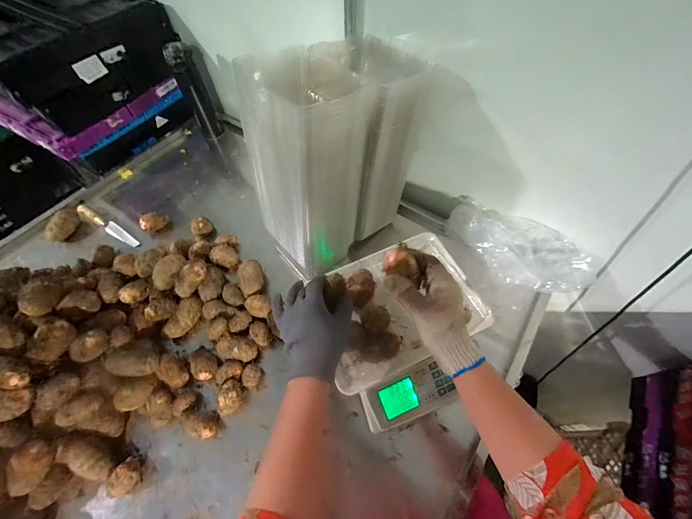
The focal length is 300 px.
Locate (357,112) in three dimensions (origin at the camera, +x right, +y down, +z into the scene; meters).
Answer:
(0.016, -0.201, 0.411)

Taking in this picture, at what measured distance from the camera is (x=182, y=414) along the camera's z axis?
19.65 inches

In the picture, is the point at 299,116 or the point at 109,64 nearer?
the point at 299,116

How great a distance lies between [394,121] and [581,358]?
81.5 centimetres

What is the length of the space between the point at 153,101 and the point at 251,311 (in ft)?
2.286

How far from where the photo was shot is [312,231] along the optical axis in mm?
519

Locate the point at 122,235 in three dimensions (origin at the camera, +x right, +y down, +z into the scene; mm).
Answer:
(-539, -59, 721)

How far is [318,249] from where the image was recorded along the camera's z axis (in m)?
0.571

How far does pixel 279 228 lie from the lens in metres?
0.573

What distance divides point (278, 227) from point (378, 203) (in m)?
0.210

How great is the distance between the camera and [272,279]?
1.239 meters

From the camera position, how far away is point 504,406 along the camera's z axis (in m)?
0.327

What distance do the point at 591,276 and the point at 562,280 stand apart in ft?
0.170

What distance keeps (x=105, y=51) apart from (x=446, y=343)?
37.85 inches

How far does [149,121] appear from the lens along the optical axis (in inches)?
34.07

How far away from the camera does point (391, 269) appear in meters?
0.367

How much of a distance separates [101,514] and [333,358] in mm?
456

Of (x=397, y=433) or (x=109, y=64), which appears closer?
(x=397, y=433)

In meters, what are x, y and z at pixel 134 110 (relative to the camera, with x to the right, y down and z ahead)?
(-0.568, -0.400, 0.806)

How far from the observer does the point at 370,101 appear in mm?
416

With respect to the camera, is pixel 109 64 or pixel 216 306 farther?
pixel 109 64

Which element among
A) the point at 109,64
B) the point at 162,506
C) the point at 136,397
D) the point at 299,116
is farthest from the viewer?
the point at 109,64

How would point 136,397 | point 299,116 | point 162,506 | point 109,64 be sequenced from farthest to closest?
1. point 109,64
2. point 136,397
3. point 162,506
4. point 299,116
